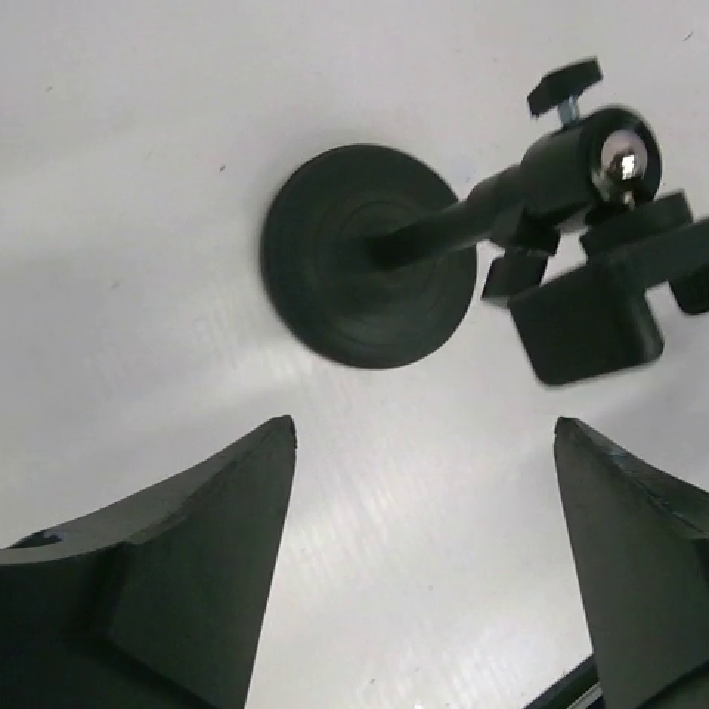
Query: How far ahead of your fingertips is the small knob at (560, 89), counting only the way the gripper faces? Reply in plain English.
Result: 2.6 inches more.
